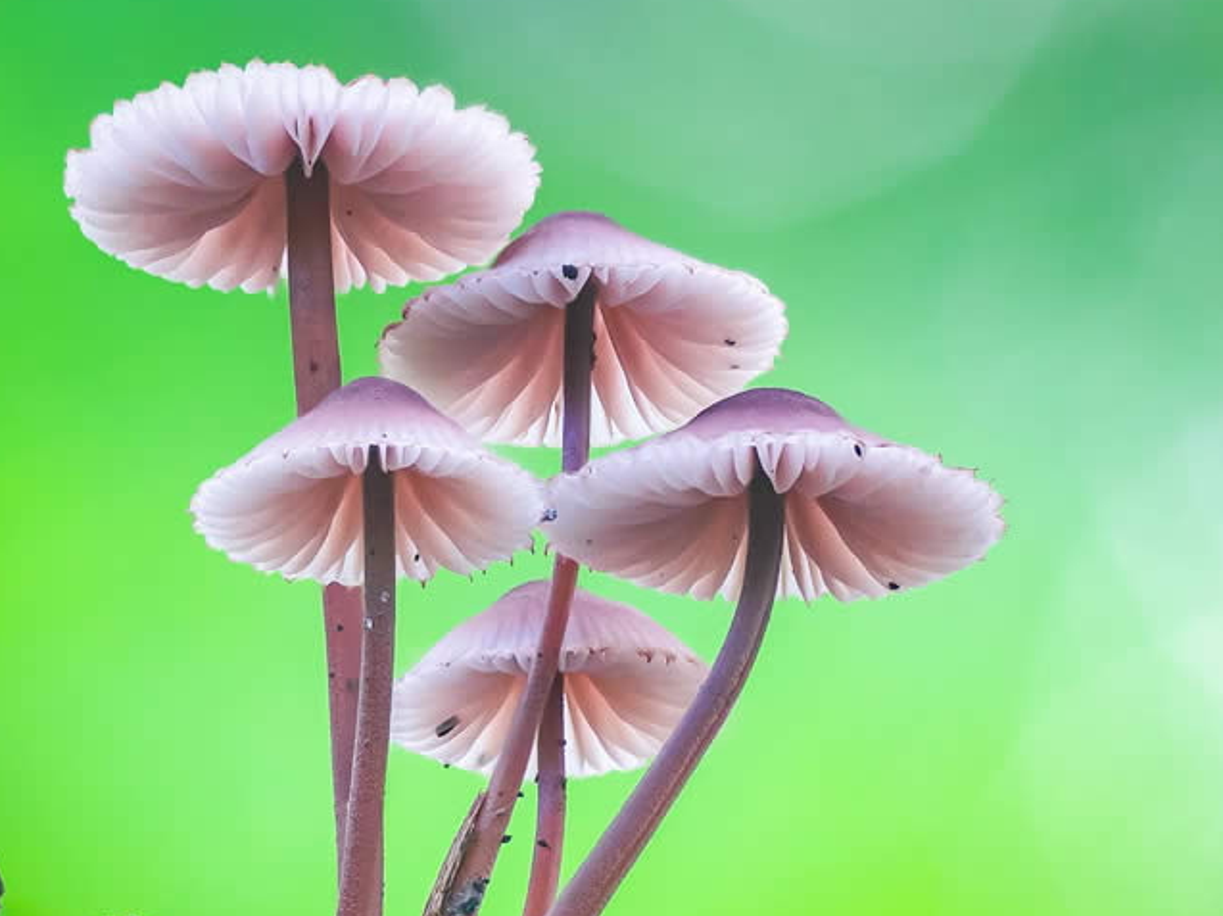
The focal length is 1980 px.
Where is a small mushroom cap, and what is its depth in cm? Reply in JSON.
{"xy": [246, 148], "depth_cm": 9.4}
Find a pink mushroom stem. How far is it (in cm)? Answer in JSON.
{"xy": [509, 759], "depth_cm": 9.3}
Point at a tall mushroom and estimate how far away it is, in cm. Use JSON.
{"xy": [576, 392], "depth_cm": 9.7}
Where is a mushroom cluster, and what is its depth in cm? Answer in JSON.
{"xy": [469, 511], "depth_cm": 10.1}
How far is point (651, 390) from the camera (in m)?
0.11
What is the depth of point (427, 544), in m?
0.10
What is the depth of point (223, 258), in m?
0.11
